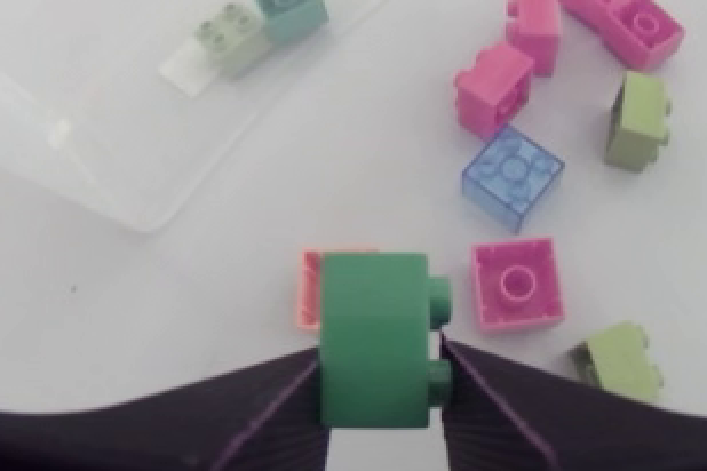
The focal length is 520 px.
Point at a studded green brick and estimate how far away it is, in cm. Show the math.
Pixel: (371, 312)
Opposite edges: (384, 252), (384, 428)
Size in pixels = 428 - 252 = 176 px
Real size ~ 3.4 cm
Depth = focal length * real size / size in pixels = 520 * 3.4 / 176 = 10.0 cm
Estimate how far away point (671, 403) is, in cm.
17.7
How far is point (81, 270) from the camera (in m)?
0.235
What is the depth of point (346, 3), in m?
0.275
